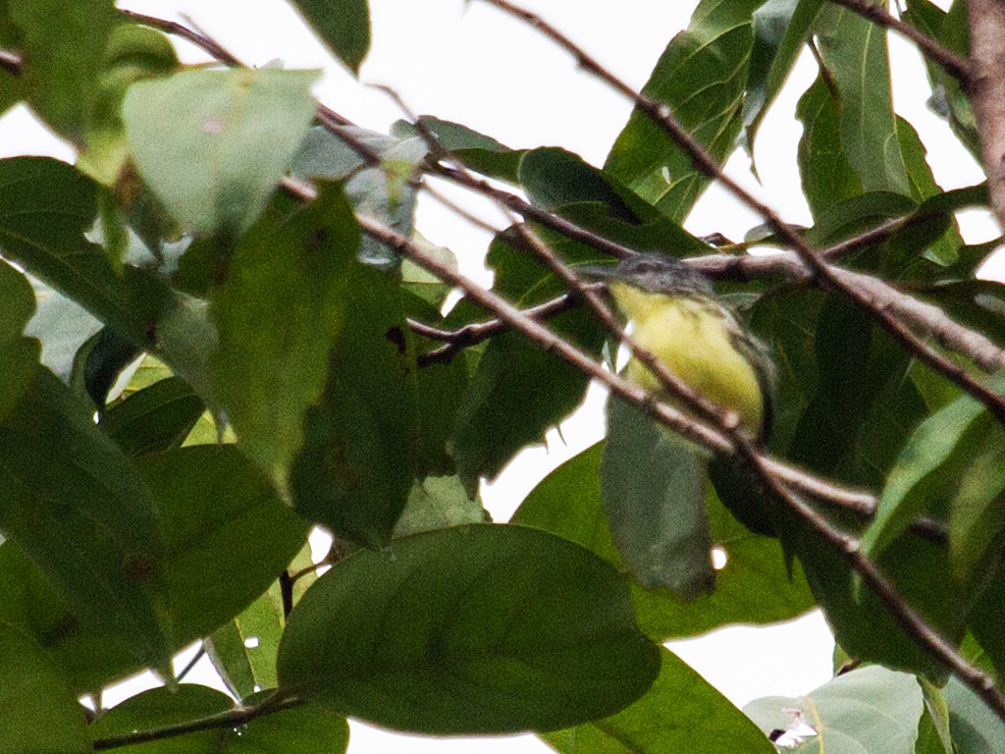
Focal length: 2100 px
How wide does the hand have to open to take the green leaf seen at (468, 633)? Use a full sentence.
The true width of the green leaf seen at (468, 633) is 5.5 centimeters.
Could you estimate how far the green leaf seen at (468, 633) is from the camera? Use a full sentence.
From where the picture was taken, the green leaf seen at (468, 633) is about 57.1 centimeters away.
The green leaf seen at (468, 633) — how long is it? Use a full sentence.
At its longest, the green leaf seen at (468, 633) measures roughly 10.0 centimeters.
